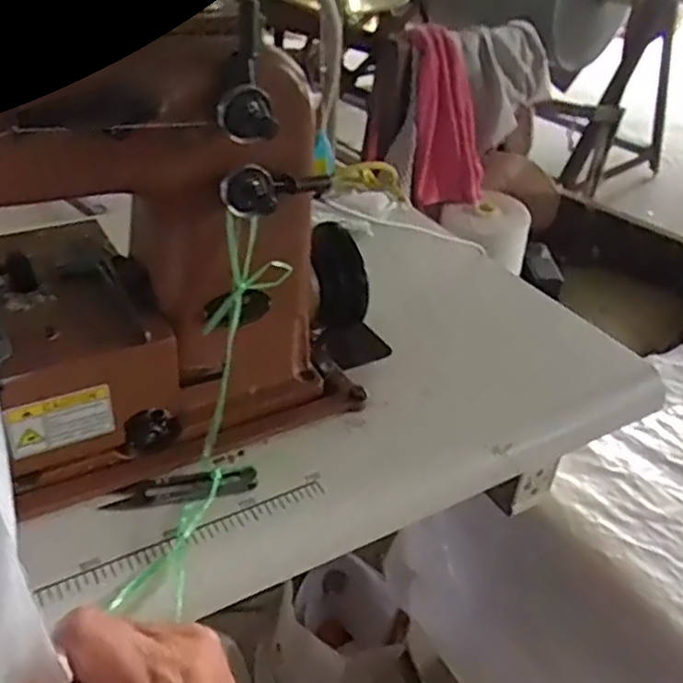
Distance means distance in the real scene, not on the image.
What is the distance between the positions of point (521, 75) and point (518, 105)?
0.230 ft

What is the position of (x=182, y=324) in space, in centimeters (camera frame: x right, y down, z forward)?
(-11.1, -1.2, 48.3)

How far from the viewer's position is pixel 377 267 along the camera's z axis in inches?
31.89

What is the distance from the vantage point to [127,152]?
0.40 metres

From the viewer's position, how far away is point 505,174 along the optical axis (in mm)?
1411

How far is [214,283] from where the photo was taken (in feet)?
1.52

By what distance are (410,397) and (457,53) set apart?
2.901 ft

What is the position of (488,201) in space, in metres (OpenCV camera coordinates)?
(0.265, -0.254, 1.254)

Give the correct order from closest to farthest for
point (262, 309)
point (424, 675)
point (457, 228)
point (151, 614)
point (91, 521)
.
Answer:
point (151, 614) → point (91, 521) → point (262, 309) → point (424, 675) → point (457, 228)

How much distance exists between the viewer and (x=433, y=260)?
784 mm

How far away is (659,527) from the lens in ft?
2.40

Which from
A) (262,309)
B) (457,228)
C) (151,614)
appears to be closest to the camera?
(151,614)

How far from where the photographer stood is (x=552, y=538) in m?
0.73

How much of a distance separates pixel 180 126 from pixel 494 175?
1.14 metres

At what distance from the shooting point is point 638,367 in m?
0.62

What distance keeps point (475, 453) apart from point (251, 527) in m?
0.18

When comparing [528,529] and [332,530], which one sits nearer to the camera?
[332,530]

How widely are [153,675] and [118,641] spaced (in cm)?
1.6

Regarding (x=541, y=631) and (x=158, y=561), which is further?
(x=541, y=631)

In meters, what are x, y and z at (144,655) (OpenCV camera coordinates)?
(-0.066, 0.106, 0.234)

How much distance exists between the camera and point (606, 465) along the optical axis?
818 mm

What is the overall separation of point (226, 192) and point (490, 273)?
1.350 feet
